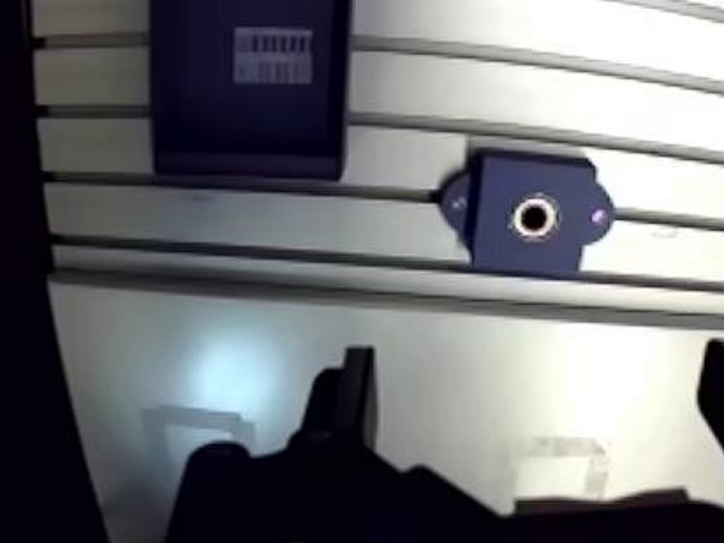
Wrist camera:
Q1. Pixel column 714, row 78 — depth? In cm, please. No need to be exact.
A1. 40 centimetres

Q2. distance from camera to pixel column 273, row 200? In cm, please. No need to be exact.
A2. 46 centimetres

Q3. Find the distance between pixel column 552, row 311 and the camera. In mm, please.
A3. 480 millimetres

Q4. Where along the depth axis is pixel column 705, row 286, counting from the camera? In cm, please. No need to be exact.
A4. 47 centimetres

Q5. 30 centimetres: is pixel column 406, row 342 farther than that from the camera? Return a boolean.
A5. true

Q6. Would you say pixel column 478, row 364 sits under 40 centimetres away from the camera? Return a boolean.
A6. false

